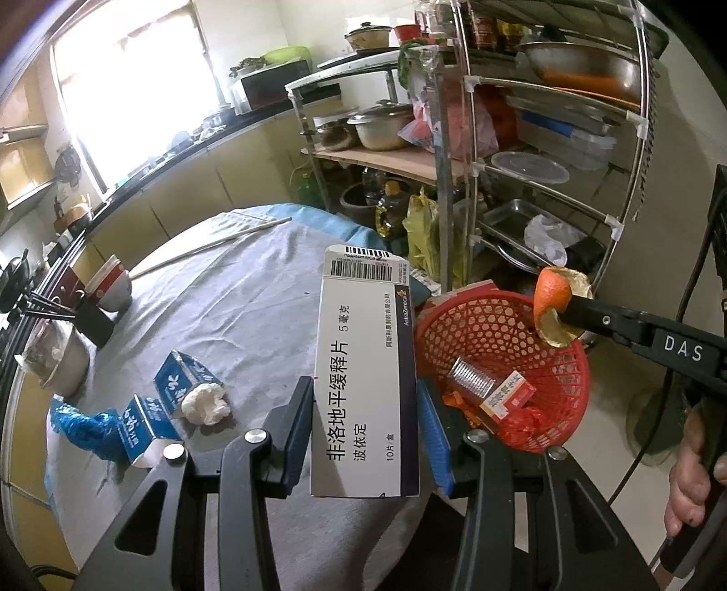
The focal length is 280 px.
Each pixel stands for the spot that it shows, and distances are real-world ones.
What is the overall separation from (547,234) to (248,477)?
2.199 ft

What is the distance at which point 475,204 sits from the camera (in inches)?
21.91

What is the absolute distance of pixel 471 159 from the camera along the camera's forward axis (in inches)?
18.90

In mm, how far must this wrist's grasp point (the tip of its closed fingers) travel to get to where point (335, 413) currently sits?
25

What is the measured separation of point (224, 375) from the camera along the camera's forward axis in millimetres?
304

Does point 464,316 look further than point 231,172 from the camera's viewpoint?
No

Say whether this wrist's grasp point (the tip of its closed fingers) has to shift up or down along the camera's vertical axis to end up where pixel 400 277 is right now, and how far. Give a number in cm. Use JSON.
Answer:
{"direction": "up", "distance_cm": 5.2}

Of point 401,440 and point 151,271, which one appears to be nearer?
point 401,440

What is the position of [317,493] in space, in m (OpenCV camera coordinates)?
(-0.018, 0.071, 0.091)

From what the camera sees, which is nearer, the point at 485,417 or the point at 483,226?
the point at 485,417

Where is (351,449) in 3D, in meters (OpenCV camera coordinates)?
(-0.004, 0.055, 0.102)

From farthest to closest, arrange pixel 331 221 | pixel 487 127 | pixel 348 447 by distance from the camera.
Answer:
1. pixel 487 127
2. pixel 331 221
3. pixel 348 447

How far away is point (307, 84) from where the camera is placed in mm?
666

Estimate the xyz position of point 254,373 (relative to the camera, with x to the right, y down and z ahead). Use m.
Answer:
(-0.124, 0.070, 0.299)

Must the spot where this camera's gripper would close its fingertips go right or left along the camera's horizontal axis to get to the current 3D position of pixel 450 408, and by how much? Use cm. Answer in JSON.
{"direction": "right", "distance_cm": 3.2}

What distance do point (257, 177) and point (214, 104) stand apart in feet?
2.904

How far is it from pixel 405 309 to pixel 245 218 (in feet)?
1.873

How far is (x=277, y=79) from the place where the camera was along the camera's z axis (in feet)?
3.942

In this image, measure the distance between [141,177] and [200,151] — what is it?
373 millimetres

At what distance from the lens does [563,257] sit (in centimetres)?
45.9

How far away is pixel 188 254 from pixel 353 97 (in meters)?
1.345

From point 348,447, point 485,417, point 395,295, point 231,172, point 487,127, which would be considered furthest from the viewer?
point 231,172

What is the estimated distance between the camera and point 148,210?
44.14 inches

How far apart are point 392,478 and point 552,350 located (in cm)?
35.0

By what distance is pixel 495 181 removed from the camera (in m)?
0.826

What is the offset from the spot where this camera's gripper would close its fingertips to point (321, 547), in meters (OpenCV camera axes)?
(-0.034, 0.160, 0.038)

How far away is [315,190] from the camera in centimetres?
150.2
